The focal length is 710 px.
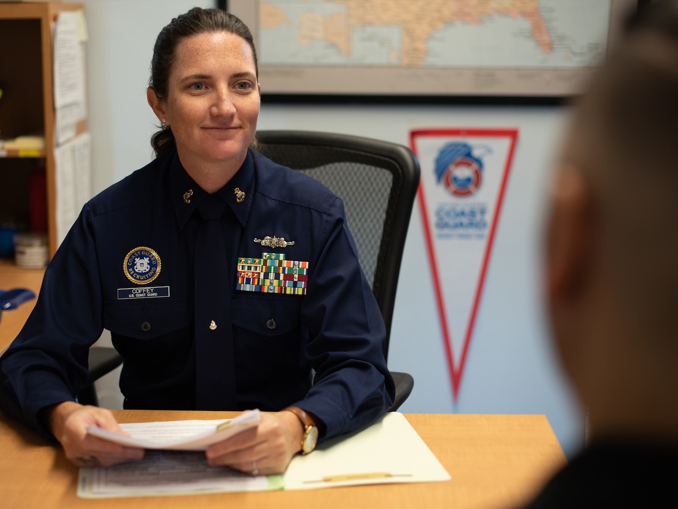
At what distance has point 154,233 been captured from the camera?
4.53 feet

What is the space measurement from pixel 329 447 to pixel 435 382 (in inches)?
59.3

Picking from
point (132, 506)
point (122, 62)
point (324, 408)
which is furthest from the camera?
point (122, 62)

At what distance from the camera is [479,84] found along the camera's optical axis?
2.34 meters

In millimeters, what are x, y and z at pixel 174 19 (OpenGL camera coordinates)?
(-322, 460, -1384)

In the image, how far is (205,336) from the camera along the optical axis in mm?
1356

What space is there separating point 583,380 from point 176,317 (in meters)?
1.07

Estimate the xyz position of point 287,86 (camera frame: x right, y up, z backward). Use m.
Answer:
(-0.17, 0.55, -2.32)

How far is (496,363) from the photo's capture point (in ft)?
8.42

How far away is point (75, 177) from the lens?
7.22 feet

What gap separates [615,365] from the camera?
1.21ft

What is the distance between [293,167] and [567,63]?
114 cm

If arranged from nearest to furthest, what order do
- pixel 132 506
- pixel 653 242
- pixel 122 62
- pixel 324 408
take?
pixel 653 242
pixel 132 506
pixel 324 408
pixel 122 62

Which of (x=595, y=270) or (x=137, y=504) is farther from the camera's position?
(x=137, y=504)

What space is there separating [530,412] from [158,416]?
5.65ft

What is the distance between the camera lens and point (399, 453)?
1095 millimetres

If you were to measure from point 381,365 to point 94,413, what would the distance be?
1.61 ft

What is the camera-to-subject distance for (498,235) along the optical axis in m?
2.47

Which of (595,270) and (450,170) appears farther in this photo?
(450,170)

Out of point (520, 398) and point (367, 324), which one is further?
point (520, 398)

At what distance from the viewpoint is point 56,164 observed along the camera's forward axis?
80.1 inches

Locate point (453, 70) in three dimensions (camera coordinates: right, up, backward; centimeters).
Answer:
(37, 60, -233)

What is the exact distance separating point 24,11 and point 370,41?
40.6 inches
